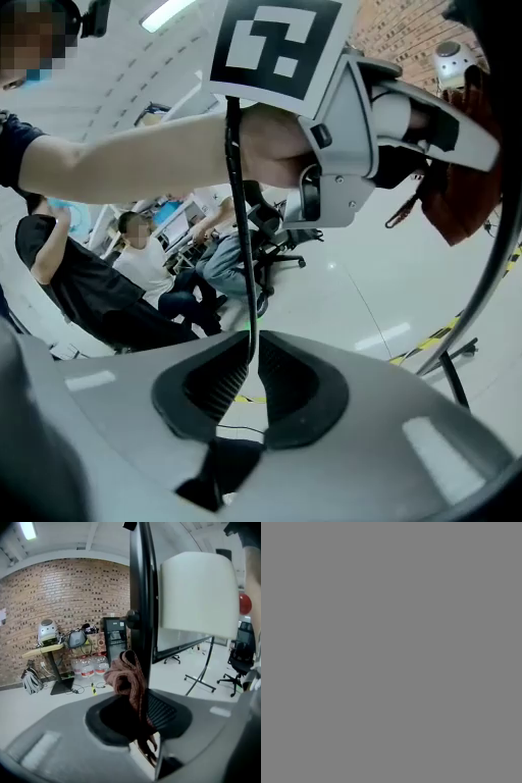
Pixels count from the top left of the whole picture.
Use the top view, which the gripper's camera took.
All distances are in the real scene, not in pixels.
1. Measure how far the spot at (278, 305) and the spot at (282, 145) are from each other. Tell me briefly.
roughly 107.9 cm
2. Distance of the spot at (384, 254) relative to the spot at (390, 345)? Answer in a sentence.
My estimate is 57.9 cm.
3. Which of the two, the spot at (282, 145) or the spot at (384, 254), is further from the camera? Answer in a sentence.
The spot at (384, 254) is more distant.
